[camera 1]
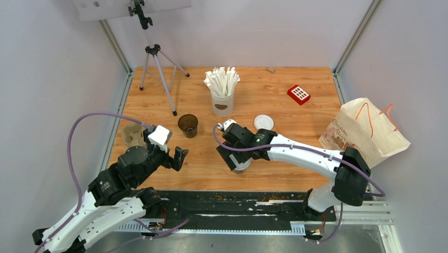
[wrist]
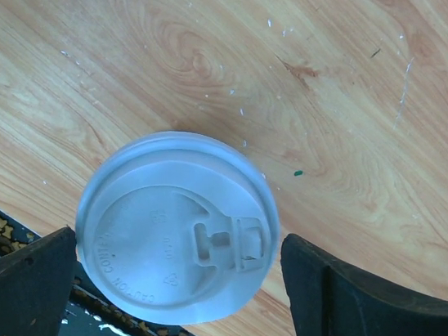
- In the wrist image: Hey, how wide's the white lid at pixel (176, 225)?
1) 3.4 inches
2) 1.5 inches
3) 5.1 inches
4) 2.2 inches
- 1
